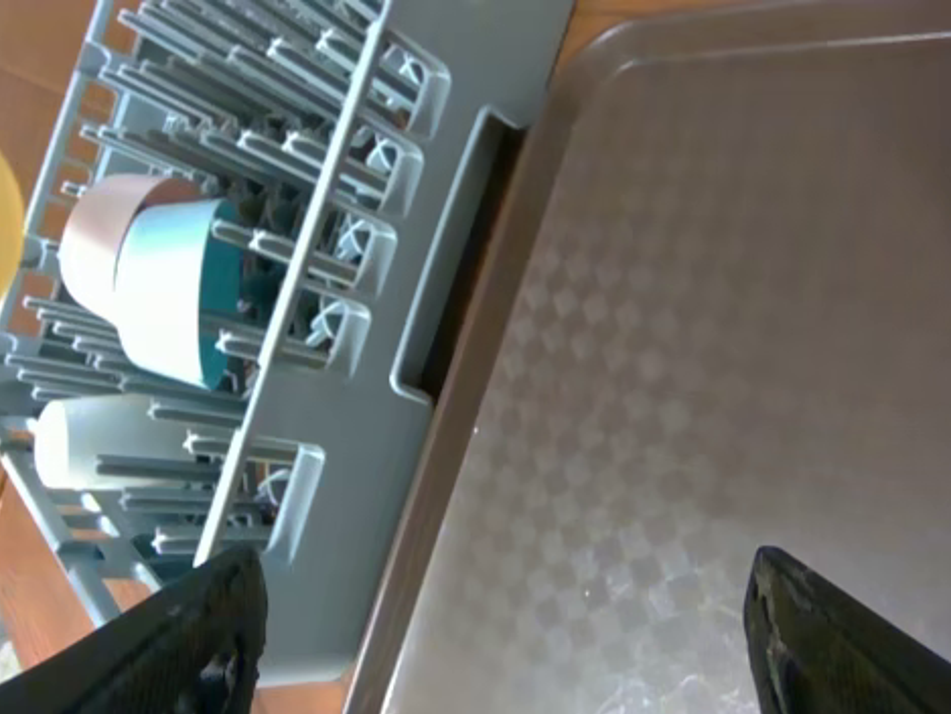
How far is the brown tray seen at column 808, row 345 in front of your fingers, counting only the direction they point?
Answer:
About 146 mm.
Lateral offset, tool tip to the brown tray seen at column 808, row 345?
Answer:
Approximately 111 mm to the right.
